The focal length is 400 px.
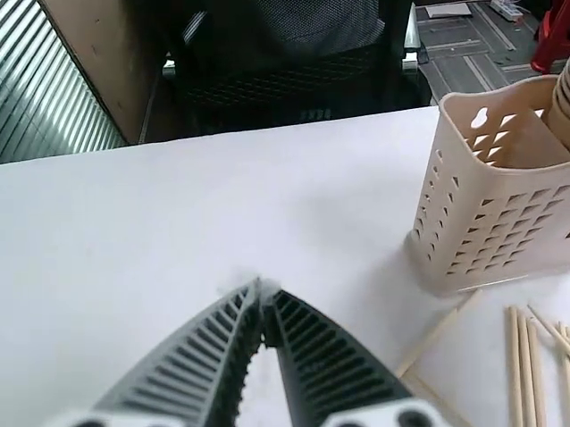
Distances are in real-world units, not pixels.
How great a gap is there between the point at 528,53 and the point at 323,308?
191.2 cm

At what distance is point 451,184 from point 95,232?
358mm

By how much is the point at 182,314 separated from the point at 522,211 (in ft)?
0.919

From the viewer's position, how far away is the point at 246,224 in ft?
1.369

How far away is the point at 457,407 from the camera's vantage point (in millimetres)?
292

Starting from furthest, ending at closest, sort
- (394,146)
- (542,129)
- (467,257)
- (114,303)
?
(394,146) > (114,303) > (467,257) > (542,129)

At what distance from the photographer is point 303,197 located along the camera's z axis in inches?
16.99

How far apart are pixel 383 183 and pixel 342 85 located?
1.401ft

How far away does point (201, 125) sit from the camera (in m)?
0.876

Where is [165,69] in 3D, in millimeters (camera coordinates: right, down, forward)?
(-242, -293, 823)

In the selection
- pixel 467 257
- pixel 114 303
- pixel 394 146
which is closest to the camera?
pixel 467 257

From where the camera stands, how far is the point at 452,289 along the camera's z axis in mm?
347

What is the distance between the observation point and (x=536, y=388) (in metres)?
0.292

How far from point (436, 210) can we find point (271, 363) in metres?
0.175

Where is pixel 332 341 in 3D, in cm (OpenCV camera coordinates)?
(1.2, 3.2, 10.1)

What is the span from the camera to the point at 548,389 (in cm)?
29.2

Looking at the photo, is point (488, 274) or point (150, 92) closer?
point (488, 274)

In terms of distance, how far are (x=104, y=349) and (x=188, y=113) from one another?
610 millimetres

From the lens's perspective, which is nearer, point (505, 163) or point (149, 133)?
point (505, 163)

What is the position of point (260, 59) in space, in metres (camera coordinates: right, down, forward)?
(-0.046, -0.289, 0.757)

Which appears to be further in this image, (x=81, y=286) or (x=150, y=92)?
(x=150, y=92)

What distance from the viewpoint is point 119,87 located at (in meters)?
1.126

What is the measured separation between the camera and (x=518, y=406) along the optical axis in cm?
28.6
